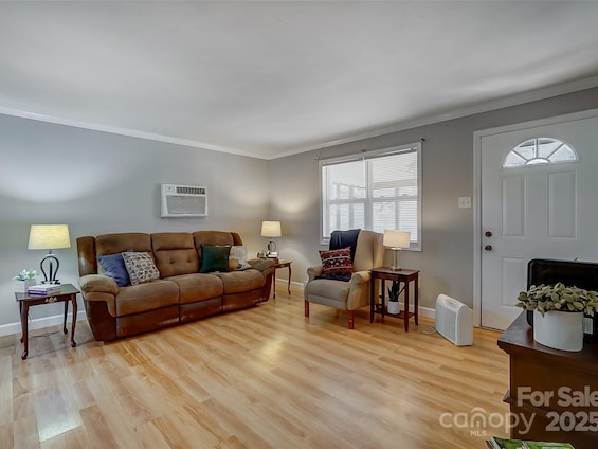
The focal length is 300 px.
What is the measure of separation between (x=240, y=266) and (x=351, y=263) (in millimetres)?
1543

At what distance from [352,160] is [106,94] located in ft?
10.1

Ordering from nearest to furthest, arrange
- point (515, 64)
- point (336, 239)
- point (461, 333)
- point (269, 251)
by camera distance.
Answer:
point (515, 64) < point (461, 333) < point (336, 239) < point (269, 251)

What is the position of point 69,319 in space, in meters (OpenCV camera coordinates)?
(-2.73, 1.13, 3.46)

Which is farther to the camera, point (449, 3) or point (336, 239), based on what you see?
point (336, 239)

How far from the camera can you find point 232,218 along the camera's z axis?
16.7ft

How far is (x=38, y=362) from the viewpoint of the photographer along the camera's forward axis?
2.49 metres

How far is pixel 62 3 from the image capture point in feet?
5.28

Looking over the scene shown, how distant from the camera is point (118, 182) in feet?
12.6

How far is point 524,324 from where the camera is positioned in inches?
54.3

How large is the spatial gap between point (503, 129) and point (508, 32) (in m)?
1.38

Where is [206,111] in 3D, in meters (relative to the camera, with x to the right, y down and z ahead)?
(-1.02, -1.24, 3.27)

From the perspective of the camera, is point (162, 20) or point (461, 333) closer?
point (162, 20)

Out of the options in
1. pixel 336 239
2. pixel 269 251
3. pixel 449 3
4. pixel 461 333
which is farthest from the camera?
pixel 269 251

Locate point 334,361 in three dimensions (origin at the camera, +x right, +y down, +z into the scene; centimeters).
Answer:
(30, 116, 256)

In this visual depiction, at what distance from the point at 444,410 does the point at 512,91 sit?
2.87 metres

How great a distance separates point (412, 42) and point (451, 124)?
171 centimetres

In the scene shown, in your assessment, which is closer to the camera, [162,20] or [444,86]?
[162,20]

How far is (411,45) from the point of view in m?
2.11

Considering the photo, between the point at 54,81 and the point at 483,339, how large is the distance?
4583 mm

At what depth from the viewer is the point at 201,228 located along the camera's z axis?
15.3ft

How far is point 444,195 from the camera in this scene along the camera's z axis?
140 inches

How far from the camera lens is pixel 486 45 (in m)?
2.15
